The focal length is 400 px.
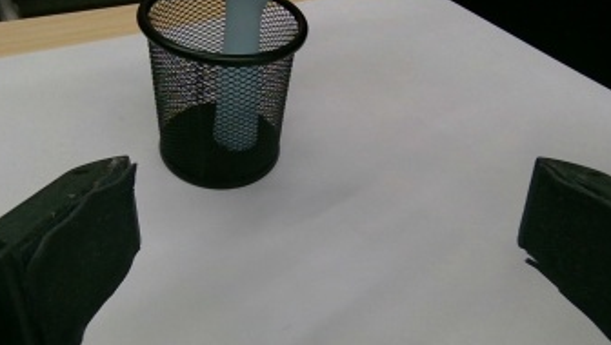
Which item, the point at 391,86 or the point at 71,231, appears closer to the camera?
the point at 71,231

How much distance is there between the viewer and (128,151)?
265 mm

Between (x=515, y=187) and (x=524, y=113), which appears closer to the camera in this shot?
(x=515, y=187)

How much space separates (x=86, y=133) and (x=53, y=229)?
0.786 feet

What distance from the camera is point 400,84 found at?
1.242ft

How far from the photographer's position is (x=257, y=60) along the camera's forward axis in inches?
7.53

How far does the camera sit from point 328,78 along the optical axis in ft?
1.194

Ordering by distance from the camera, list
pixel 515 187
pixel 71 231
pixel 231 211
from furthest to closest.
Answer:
1. pixel 515 187
2. pixel 231 211
3. pixel 71 231

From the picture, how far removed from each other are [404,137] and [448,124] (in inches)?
2.01

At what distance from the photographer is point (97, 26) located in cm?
39.7

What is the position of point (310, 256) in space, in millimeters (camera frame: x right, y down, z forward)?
(3, 50, 233)

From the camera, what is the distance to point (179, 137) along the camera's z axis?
233mm

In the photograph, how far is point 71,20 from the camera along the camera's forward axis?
1.300 feet

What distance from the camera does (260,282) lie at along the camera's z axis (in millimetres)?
217

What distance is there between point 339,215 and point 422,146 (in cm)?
10.9

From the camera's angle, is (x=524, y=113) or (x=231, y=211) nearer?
(x=231, y=211)

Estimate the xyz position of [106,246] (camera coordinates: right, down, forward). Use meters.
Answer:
(-0.038, 0.014, 0.074)

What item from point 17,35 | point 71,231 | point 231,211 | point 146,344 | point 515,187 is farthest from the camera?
point 17,35

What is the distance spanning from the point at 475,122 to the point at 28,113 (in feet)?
1.176

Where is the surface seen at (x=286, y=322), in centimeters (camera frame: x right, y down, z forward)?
(-1.0, 7.8, 20.4)

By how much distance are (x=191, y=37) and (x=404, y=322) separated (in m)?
0.209

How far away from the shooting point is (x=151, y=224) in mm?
230

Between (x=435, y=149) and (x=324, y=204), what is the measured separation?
11.7 cm
